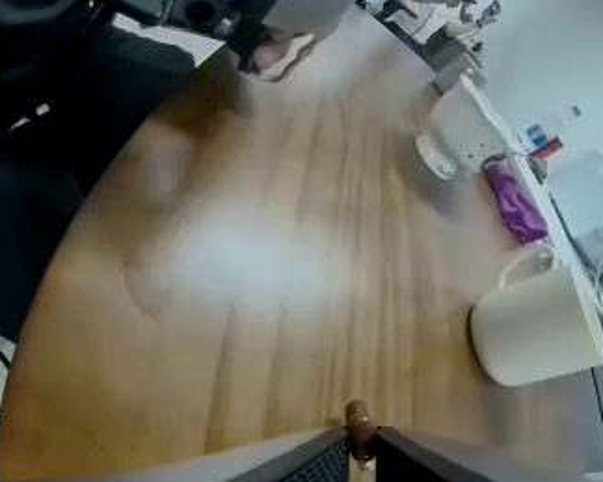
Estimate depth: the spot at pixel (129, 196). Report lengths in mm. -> 124 mm
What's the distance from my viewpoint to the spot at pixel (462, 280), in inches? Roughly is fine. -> 9 in
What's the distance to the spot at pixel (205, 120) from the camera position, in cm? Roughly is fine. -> 17 cm
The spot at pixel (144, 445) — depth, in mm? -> 78 mm
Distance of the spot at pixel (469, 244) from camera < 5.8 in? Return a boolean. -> false
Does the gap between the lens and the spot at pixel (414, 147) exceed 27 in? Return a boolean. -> false
